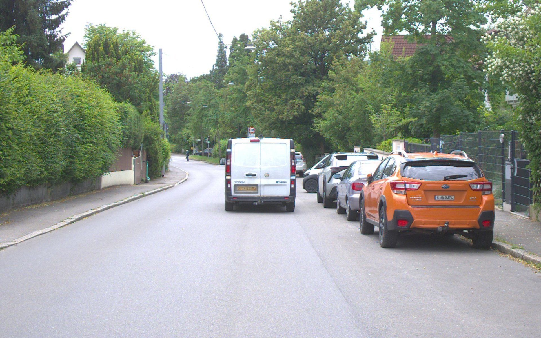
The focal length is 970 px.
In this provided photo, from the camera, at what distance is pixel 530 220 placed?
809 inches

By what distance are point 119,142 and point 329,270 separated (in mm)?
22884

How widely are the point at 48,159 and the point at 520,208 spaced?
1160 centimetres

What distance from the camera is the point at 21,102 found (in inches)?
830

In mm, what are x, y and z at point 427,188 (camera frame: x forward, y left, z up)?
(15166, -2497, -359)

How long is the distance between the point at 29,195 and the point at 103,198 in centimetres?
679

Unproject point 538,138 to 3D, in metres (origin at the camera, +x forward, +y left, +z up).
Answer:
(19.40, -5.42, 0.54)

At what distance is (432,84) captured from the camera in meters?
41.4

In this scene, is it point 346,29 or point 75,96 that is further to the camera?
point 346,29

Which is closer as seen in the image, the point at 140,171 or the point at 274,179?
the point at 274,179

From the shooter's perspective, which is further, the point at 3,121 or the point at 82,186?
the point at 82,186

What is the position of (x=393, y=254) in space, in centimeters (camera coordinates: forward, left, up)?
(1511, -195, -138)

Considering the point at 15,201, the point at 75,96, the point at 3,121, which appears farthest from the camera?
the point at 75,96

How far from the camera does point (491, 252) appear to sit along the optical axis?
51.3ft

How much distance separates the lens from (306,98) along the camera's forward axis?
72923 mm

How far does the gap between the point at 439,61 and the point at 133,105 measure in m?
13.0

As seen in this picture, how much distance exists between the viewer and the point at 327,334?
323 inches

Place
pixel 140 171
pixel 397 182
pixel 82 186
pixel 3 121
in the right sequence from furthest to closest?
pixel 140 171 → pixel 82 186 → pixel 3 121 → pixel 397 182

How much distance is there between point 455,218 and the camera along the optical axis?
15.1 m

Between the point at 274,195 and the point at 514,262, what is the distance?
10.7 metres

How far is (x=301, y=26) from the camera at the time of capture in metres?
75.0

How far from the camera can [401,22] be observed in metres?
42.4

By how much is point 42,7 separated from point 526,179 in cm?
1902
